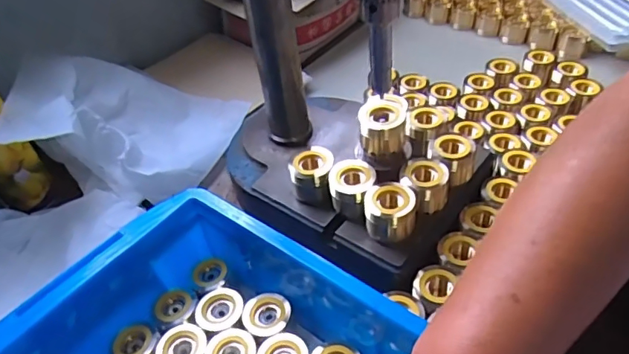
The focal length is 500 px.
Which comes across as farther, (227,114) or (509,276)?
(227,114)

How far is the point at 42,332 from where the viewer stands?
393 millimetres

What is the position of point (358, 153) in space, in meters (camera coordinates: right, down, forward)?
(0.040, -0.021, 0.452)

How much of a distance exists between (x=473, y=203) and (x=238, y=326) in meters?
0.236

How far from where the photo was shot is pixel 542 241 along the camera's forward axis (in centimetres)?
25.1

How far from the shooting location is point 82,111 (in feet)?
1.740

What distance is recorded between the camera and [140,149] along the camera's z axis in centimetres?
55.8

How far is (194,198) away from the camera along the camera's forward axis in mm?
431

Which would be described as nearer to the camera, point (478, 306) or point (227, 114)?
point (478, 306)

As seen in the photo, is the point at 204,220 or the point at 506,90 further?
the point at 506,90

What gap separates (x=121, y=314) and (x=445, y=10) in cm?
63.9

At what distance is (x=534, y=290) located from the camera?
9.49 inches

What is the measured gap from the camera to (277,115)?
0.502m

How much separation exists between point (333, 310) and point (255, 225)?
95 mm

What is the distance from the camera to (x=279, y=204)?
464mm

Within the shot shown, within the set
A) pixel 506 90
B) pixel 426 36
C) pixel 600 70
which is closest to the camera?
pixel 506 90

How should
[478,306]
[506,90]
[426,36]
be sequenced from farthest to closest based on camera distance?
[426,36], [506,90], [478,306]

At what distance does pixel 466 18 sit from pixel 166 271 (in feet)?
1.926

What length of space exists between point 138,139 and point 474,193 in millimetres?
367

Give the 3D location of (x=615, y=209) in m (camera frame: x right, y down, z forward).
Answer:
(0.152, 0.016, 0.251)

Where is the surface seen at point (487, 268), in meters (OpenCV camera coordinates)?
(0.090, 0.047, 0.260)

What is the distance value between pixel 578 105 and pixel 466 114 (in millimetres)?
128

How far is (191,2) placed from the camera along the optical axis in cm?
74.2
